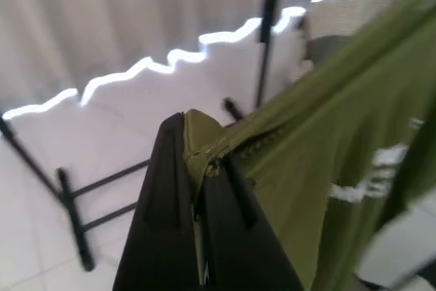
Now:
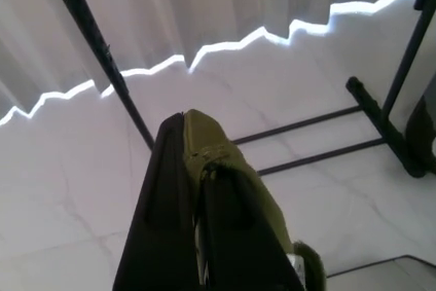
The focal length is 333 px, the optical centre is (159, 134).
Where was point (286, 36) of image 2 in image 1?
[168, 64]
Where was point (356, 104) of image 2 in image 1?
[233, 120]
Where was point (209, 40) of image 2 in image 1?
[97, 73]
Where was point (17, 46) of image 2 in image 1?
out of view
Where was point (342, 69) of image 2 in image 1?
[217, 91]
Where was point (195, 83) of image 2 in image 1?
[89, 117]
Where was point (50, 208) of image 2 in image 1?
out of view
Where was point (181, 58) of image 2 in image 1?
[74, 91]
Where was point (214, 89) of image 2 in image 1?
[108, 120]
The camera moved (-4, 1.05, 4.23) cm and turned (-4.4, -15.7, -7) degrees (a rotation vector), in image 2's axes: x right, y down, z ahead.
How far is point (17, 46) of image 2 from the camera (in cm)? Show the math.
Same point in image 1: out of view, so can't triangulate
Depth ~ 139.7 cm
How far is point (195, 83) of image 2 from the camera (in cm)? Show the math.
Same point in image 1: (89, 117)
Lens distortion: small
Without the rotation = (89, 117) rotated by (4.4, 15.7, 7) degrees = (185, 89)
Parallax in x = 185 - 195 = -10 px
Pixels from centre = 185 - 159 = 26 px
Depth = (focal length * move right - pixels from centre * move ahead) / parallax = (333 * (-4) - 26 * 4.23) / (-10) = (-1332 - 109.98) / (-10) = -1441.98 / (-10) = 144.2 cm
